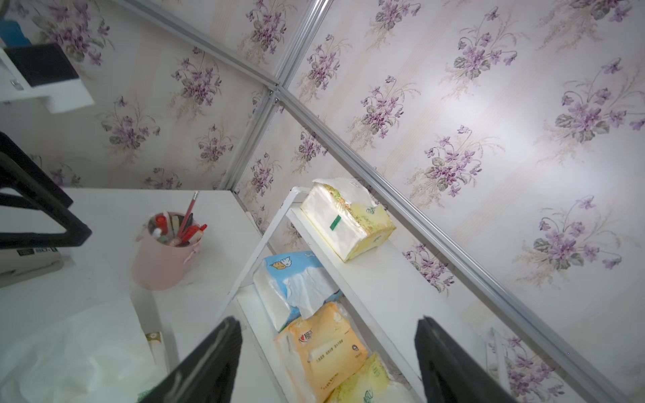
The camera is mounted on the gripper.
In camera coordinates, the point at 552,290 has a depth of 16.3 inches.
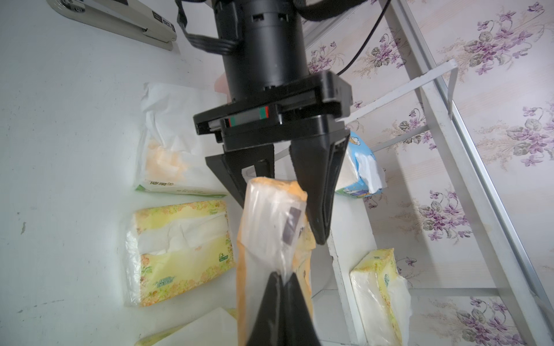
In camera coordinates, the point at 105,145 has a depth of 9.7 inches.
